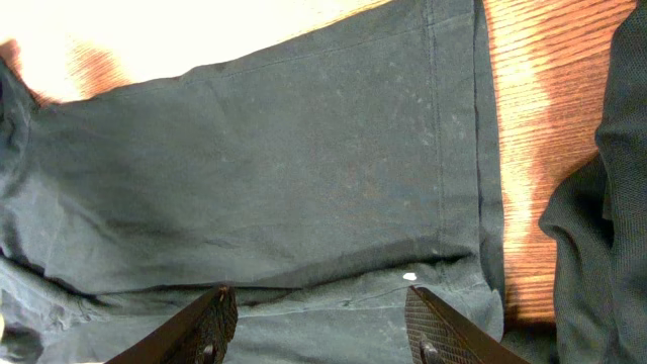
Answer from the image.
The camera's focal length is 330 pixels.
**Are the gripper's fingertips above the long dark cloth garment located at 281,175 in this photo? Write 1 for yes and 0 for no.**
0

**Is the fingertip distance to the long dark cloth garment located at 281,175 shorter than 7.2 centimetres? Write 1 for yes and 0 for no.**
0

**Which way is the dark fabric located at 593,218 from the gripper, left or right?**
right

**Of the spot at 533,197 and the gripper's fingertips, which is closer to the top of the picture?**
the spot at 533,197

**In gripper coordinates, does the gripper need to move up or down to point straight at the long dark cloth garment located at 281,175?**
down

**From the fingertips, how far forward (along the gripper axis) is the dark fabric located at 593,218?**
about 3.0 inches

